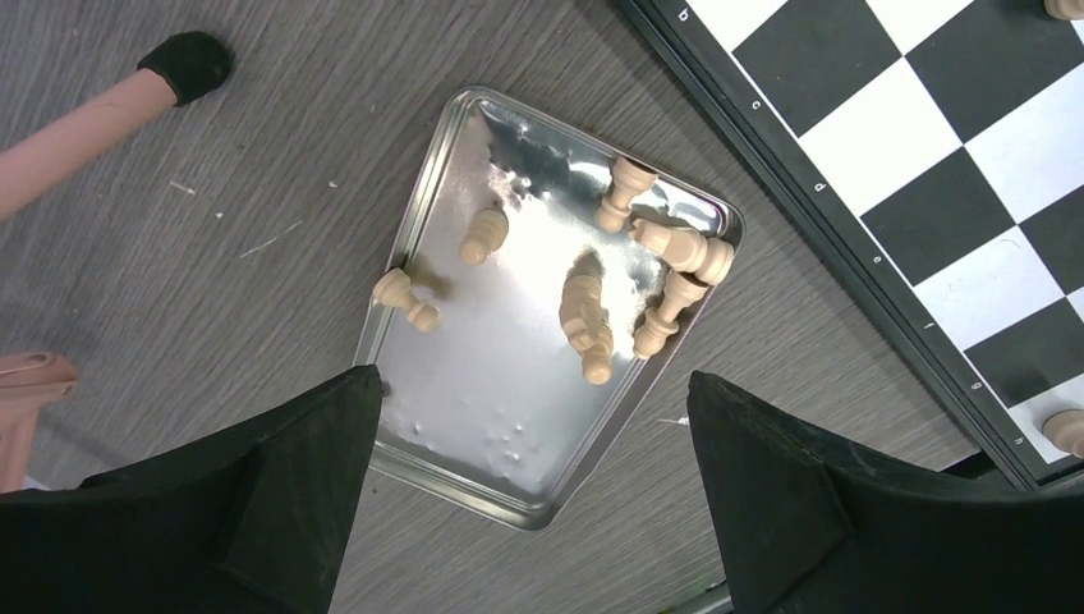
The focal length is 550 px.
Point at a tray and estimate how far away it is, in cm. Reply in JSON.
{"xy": [499, 425], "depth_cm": 27.1}
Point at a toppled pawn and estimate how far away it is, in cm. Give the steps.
Position in the image: (393, 293)
Endpoints: (381, 278), (433, 329)
Span in pixels = √((433 − 381)² + (329 − 278)²) = 73 px
Physical span ≈ 2.9 cm
Depth = focal length × physical span ÷ span in pixels = 550 × 2.9 ÷ 73 = 21.8 cm
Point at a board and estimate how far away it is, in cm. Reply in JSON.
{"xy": [894, 108], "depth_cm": 16.9}
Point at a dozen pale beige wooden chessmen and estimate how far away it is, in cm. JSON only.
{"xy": [487, 230], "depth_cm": 21.0}
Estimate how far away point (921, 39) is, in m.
0.160
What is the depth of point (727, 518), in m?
0.117
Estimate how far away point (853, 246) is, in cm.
19.1
